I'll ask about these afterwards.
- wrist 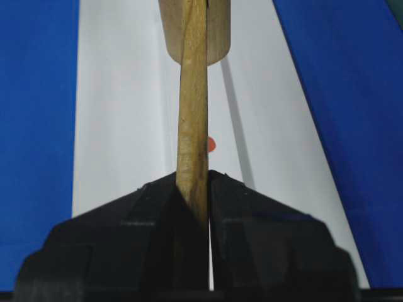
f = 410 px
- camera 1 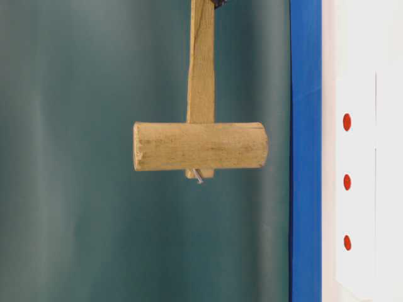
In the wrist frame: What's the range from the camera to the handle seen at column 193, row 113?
0.137m.
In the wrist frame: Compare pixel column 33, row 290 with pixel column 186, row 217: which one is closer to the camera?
Pixel column 33, row 290.
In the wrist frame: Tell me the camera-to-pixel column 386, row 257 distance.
0.333m.
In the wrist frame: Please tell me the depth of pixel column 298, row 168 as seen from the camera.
0.372m.
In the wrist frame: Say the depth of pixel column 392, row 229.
0.346m.
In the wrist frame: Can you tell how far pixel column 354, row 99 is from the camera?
0.420m.
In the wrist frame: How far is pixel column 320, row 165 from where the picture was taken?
0.375m.
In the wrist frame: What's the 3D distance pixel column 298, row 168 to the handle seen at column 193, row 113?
0.254m.
